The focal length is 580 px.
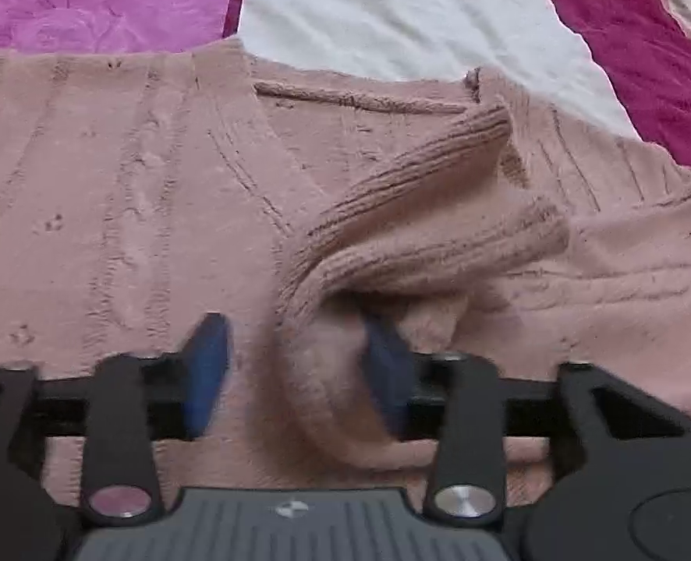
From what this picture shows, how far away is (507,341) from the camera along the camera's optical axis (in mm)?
216

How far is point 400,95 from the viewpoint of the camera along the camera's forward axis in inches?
12.28

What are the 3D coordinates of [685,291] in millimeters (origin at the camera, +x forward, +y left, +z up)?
(260, -171, -12)

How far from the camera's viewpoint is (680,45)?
48.7 centimetres

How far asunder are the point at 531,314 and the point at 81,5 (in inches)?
12.20

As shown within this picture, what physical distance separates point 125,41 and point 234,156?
116 millimetres

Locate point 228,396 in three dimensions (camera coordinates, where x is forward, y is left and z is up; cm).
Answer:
(18.4, 3.7, -3.8)

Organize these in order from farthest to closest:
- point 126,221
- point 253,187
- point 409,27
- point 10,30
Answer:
point 409,27 → point 10,30 → point 253,187 → point 126,221

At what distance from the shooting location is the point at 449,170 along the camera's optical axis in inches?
6.86

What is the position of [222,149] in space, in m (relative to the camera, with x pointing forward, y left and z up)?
(0.252, 0.055, 0.058)

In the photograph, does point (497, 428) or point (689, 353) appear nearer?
point (497, 428)

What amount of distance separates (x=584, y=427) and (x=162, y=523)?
57mm

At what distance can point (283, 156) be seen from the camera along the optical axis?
0.853 ft

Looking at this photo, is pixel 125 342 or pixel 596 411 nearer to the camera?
pixel 596 411

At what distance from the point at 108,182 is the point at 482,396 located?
0.612ft

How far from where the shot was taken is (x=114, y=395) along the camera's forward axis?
84mm

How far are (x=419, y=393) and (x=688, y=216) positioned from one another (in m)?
0.279

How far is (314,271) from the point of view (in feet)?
0.522

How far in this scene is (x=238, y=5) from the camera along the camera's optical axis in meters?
0.347

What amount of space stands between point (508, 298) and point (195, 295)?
0.120m

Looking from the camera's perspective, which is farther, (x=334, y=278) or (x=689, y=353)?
(x=689, y=353)

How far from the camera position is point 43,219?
7.95 inches

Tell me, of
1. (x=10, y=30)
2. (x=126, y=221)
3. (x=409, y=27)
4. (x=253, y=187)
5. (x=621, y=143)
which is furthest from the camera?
(x=409, y=27)
